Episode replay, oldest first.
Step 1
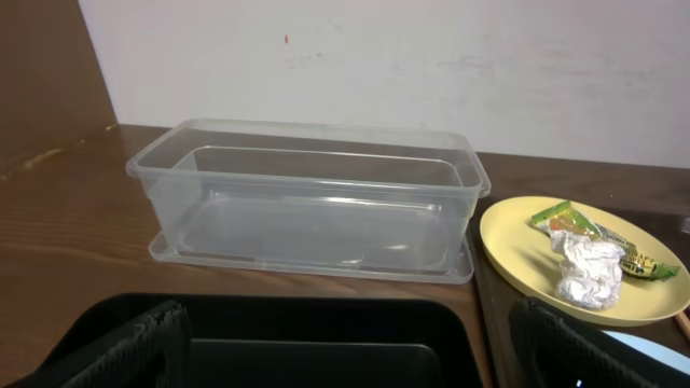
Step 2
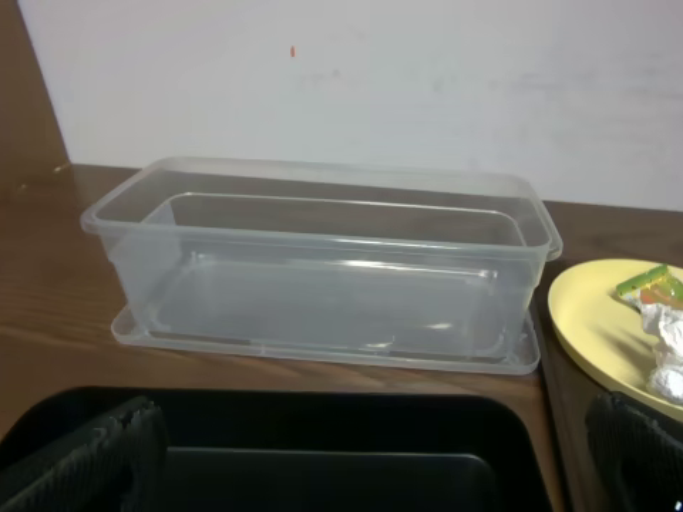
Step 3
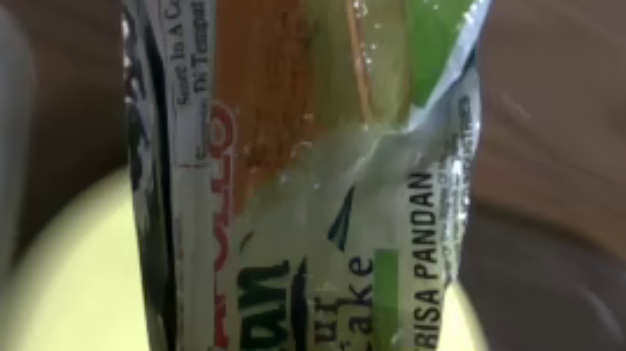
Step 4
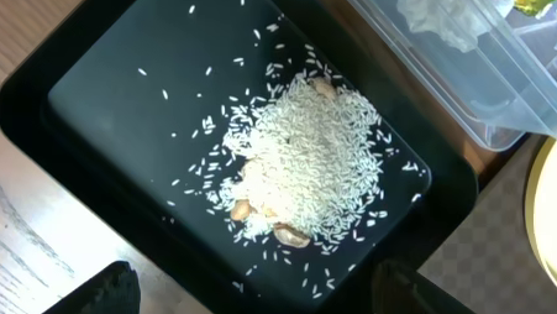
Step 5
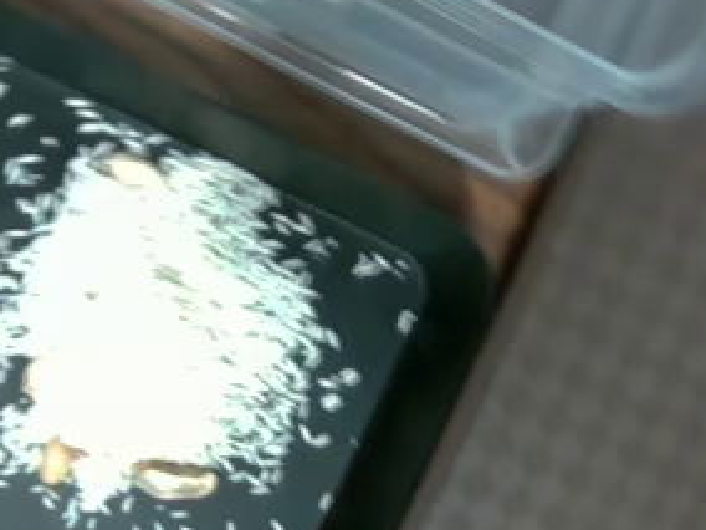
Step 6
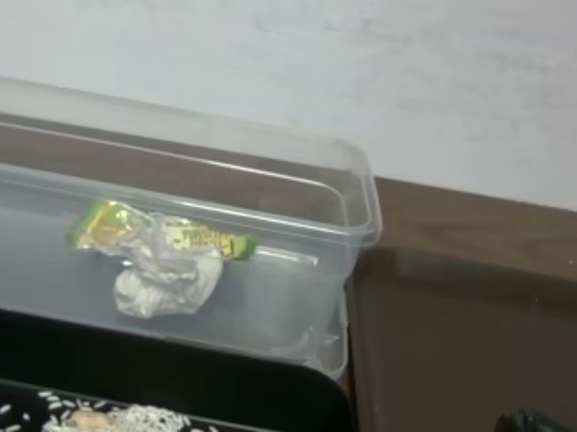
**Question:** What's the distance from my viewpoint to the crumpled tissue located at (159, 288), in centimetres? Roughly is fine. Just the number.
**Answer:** 33

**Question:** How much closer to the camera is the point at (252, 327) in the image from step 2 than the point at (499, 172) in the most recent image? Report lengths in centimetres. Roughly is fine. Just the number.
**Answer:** 26

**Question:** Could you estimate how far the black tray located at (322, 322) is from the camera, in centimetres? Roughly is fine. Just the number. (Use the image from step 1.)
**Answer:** 27

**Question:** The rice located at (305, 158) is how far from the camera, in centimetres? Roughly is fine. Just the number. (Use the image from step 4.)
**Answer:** 29

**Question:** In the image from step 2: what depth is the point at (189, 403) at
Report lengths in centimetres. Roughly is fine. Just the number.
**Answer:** 27

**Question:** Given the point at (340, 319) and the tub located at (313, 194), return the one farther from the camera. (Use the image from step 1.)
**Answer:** tub located at (313, 194)

